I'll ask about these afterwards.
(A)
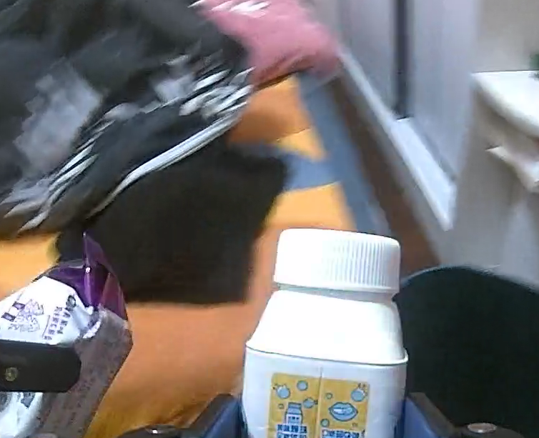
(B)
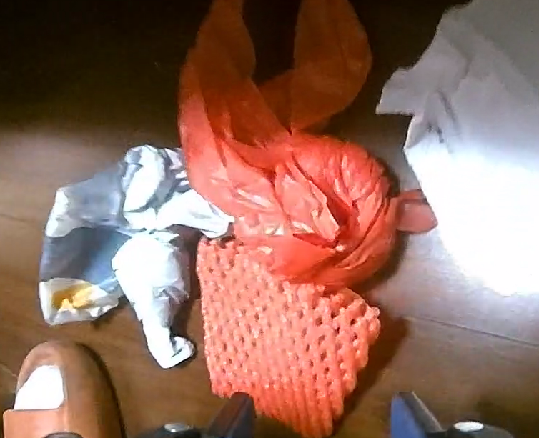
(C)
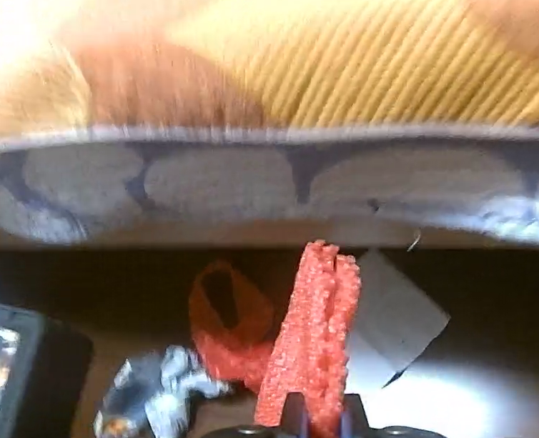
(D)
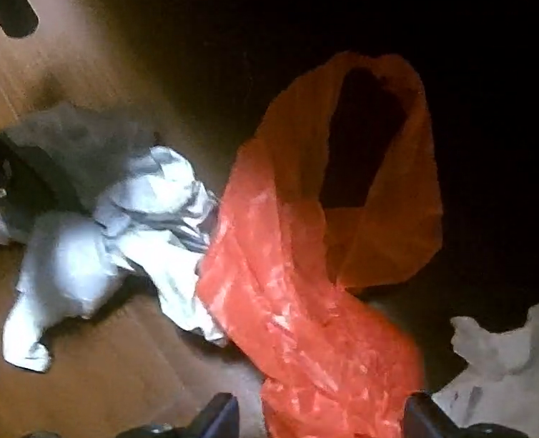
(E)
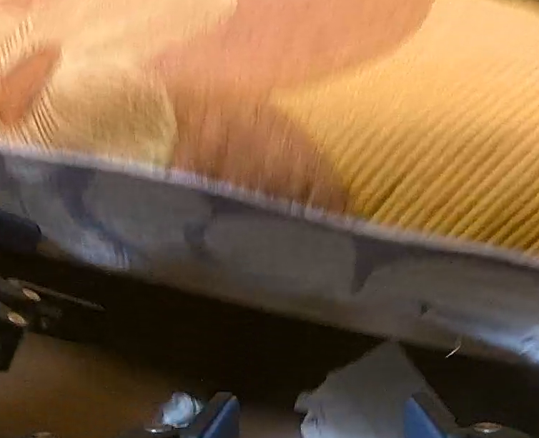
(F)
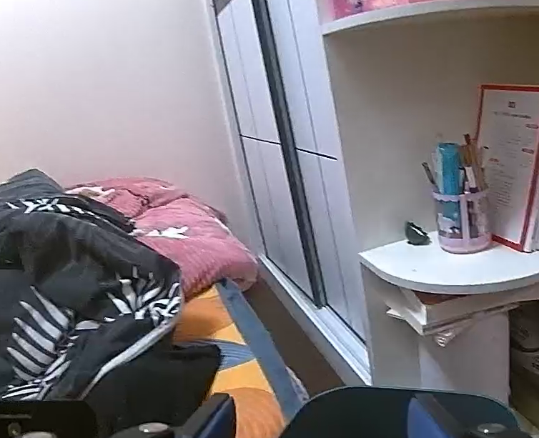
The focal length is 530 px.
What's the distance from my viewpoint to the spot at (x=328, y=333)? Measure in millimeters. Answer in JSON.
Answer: {"value_mm": 1364}
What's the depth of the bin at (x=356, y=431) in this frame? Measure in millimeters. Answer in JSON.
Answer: {"value_mm": 531}
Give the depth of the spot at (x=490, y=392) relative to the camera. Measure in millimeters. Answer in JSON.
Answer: {"value_mm": 915}
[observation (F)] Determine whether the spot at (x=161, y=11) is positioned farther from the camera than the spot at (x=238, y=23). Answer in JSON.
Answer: {"value": true}
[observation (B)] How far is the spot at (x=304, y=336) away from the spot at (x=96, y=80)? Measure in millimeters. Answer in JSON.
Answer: {"value_mm": 265}
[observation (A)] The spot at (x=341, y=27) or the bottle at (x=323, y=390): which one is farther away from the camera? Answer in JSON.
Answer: {"value": "spot at (x=341, y=27)"}
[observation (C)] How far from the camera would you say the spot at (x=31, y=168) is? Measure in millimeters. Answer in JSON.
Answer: {"value_mm": 357}
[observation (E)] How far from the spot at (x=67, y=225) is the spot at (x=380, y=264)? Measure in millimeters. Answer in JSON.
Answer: {"value_mm": 264}
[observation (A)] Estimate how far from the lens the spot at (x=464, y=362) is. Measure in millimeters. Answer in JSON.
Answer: {"value_mm": 414}
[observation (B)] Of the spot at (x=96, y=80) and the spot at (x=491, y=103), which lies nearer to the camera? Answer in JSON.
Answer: {"value": "spot at (x=491, y=103)"}
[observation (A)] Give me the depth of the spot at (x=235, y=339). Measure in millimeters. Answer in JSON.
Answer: {"value_mm": 435}
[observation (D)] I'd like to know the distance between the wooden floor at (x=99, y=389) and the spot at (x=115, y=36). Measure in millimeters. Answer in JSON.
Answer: {"value_mm": 213}
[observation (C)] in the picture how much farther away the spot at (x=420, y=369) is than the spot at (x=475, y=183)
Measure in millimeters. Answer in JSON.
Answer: {"value_mm": 238}
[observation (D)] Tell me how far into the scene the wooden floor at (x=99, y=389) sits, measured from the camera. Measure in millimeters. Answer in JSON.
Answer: {"value_mm": 243}
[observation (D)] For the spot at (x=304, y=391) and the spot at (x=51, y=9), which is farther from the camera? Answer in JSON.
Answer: {"value": "spot at (x=51, y=9)"}
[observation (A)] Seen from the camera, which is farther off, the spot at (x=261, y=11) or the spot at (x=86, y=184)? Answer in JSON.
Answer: {"value": "spot at (x=261, y=11)"}
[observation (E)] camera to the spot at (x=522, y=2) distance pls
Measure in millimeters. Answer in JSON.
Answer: {"value_mm": 265}
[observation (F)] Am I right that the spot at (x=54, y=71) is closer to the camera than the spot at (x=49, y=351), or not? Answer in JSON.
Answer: {"value": false}
